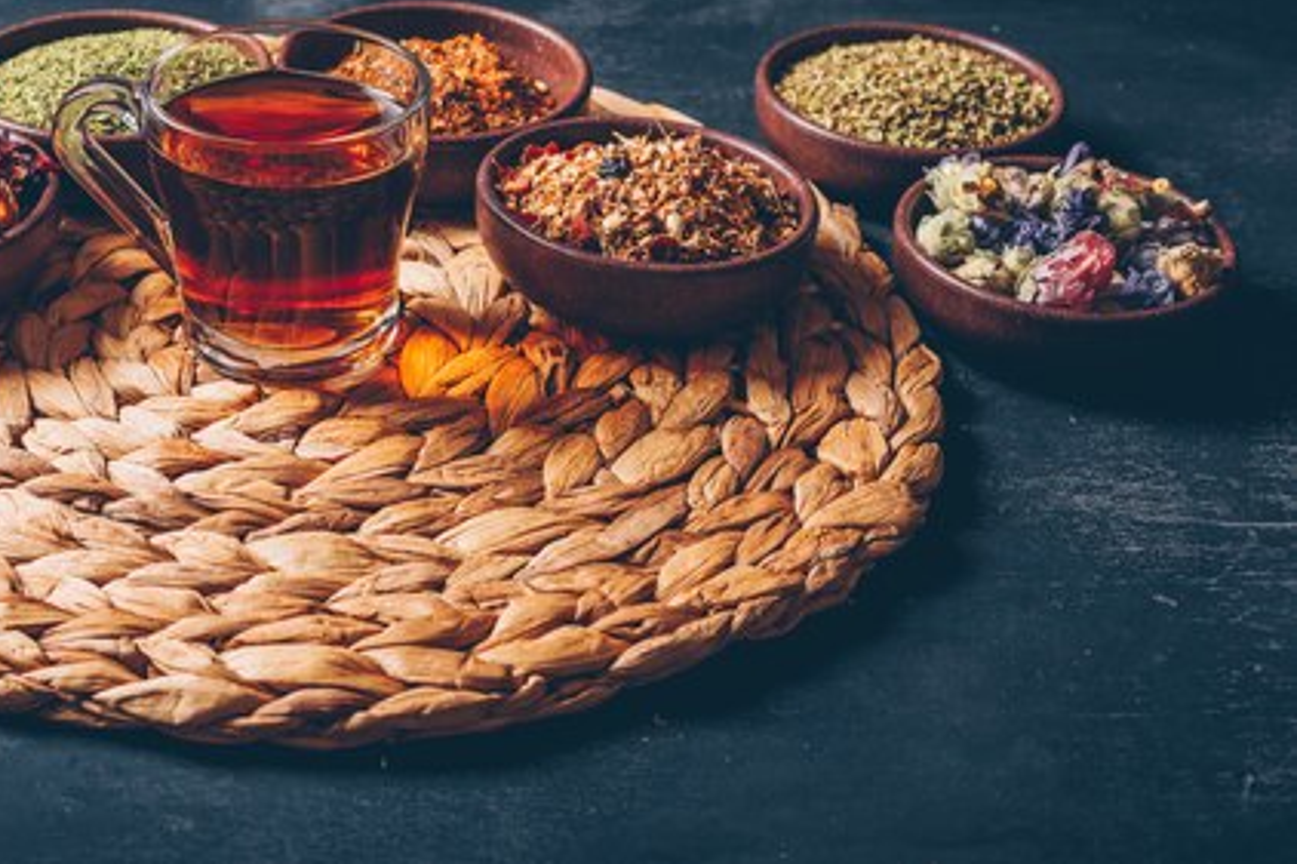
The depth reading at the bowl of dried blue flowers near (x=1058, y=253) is 0.783 metres.
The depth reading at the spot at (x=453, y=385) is 0.771 metres.
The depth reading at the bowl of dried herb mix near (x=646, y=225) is 0.774 metres.
